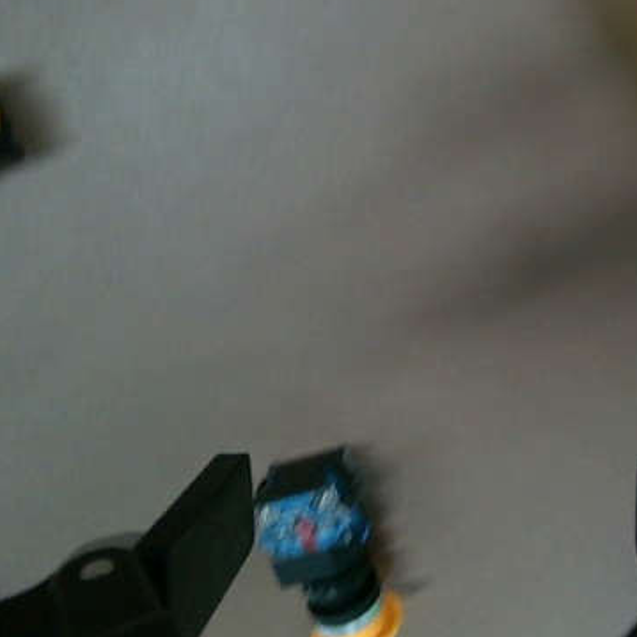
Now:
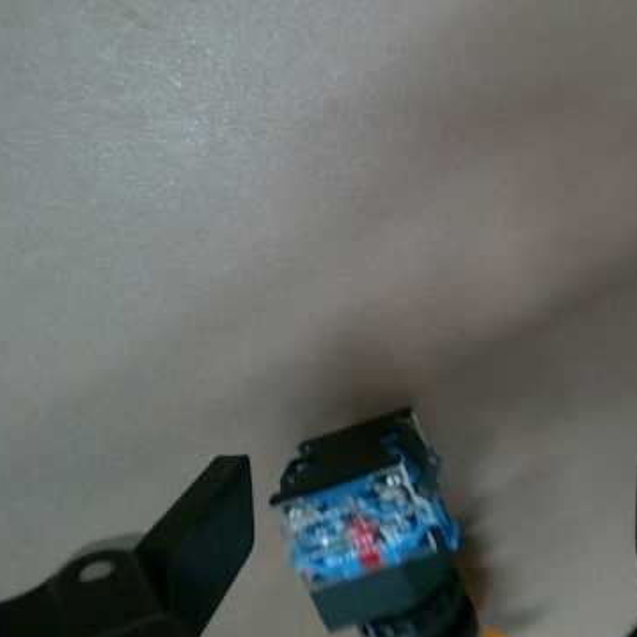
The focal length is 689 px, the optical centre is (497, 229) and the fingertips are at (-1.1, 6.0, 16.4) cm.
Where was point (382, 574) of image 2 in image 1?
[316, 555]
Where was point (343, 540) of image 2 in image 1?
[293, 532]
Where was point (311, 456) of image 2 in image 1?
[276, 477]
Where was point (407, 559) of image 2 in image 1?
[331, 547]
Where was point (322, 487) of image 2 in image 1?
[282, 496]
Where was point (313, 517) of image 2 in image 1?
[275, 515]
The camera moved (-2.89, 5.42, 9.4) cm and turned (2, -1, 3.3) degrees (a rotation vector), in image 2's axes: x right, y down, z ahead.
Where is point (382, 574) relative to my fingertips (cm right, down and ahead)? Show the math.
Match in image 1: (316, 555)
Lens distortion: small
Without the rotation = (316, 555) rotated by (-2, 1, -3.3) degrees = (346, 593)
Shift in x = 346 - 382 = -36 px
Pixels from centre = 346 - 497 = -151 px
Depth = (focal length * move right - pixels from centre * move ahead) / shift = (689 * (-2.89) - (-151) * 9.4) / (-36) = (-1991.21 - (-1419.4)) / (-36) = -571.81 / (-36) = 15.9 cm
Right of the camera = (x - centre x) * depth / focal length = (382 - 497) * 15.9 / 689 = -2.7 cm
Down from the camera = (y - centre y) * depth / focal length = (574 - 229) * 15.9 / 689 = 8.0 cm
Offset = (right, down, depth) - fingertips = (-2.7, 8.0, 15.9) - (-1.1, 6.0, 16.4) = (-1.6, 2.0, -0.5) cm
Between the fingers? no
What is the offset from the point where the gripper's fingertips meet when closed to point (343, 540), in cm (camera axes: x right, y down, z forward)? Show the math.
Match in image 1: (293, 532)
Lens distortion: small, but the shift is too small to rely on once the turn is undone
Depth by eye: about 15.5 cm
Right of the camera = (x - centre x) * depth / focal length = (343 - 497) * 15.5 / 689 = -3.5 cm
Down from the camera = (y - centre y) * depth / focal length = (540 - 229) * 15.5 / 689 = 7.0 cm
Offset = (right, down, depth) - fingertips = (-3.5, 7.0, 15.5) - (-1.1, 6.0, 16.4) = (-2.4, 1.0, -0.9) cm
Between the fingers? maybe
